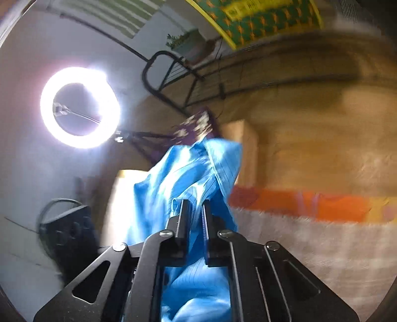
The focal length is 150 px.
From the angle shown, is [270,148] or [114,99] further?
[270,148]

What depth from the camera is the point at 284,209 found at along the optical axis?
11.3 cm

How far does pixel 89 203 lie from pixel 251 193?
269.2cm

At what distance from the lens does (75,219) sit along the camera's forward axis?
0.14 metres

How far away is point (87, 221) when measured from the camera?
159mm

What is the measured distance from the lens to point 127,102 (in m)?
1.85

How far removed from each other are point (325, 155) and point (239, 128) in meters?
0.29

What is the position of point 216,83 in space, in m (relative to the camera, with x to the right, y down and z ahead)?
(0.118, -0.450, 0.768)

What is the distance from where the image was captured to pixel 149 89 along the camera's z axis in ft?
2.22

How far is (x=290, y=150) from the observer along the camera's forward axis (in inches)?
16.50

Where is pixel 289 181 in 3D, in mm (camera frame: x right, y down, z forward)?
(286, 52, 398)

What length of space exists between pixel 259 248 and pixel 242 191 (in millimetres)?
90

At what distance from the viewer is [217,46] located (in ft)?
1.62

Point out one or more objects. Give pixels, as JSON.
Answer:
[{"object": "orange band", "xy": [310, 202]}]

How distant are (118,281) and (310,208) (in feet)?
0.47

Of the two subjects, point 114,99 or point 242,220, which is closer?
point 242,220

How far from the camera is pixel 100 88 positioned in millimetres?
283

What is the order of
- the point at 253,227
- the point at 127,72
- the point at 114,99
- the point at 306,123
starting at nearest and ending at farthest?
the point at 253,227
the point at 114,99
the point at 306,123
the point at 127,72
